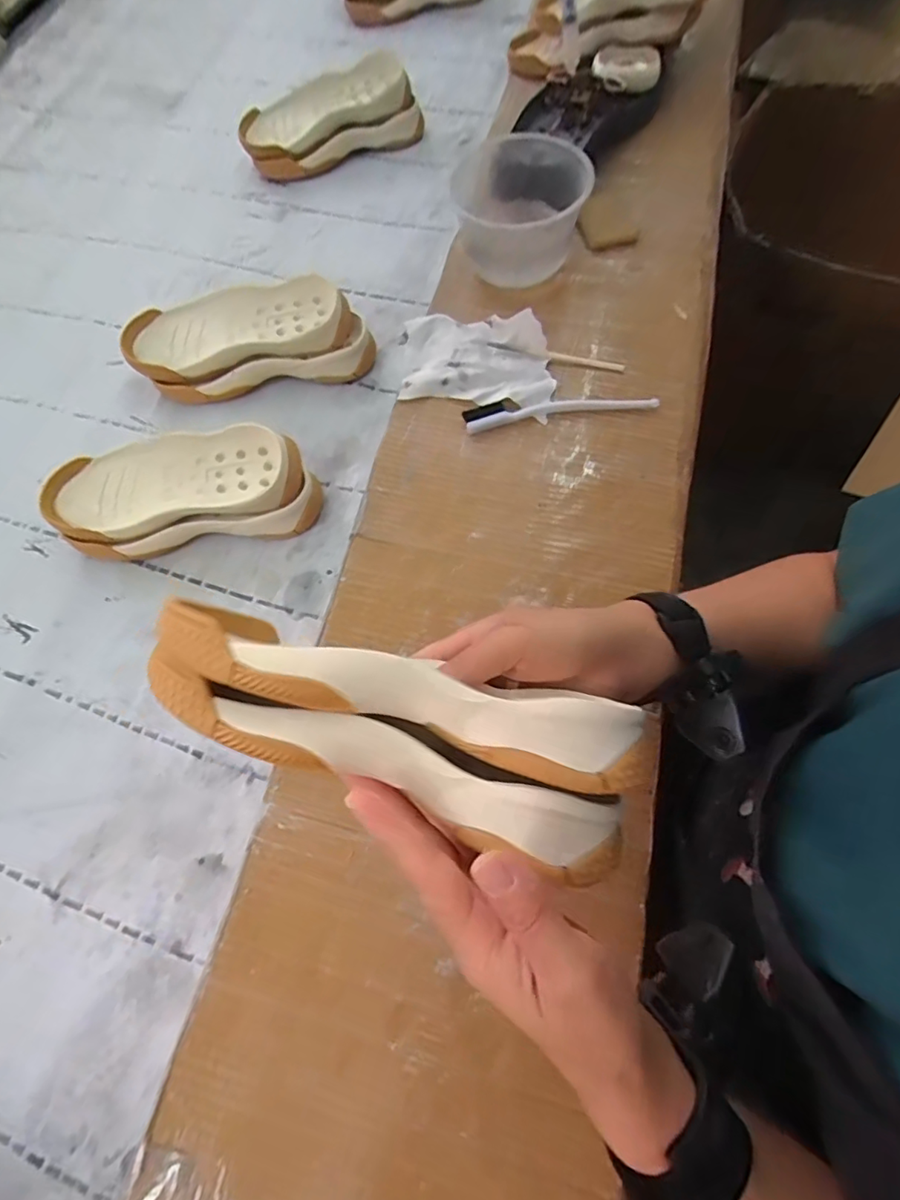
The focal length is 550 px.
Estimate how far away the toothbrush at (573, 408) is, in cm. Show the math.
Edges: (465, 424), (657, 398)
Actual span across the line of sight ≈ 17.3 cm
Span in the image = √((657 − 465)² + (424 − 398)²) = 194 px
Depth = focal length × actual span ÷ span in the image = 550 × 17.3 ÷ 194 = 49.0 cm
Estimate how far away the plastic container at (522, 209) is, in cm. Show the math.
Edges: (525, 132), (524, 288)
Actual span across the line of sight ≈ 15.4 cm
Span in the image = √((525 − 524)² + (288 − 132)²) = 156 px
Depth = focal length × actual span ÷ span in the image = 550 × 15.4 ÷ 156 = 54.3 cm
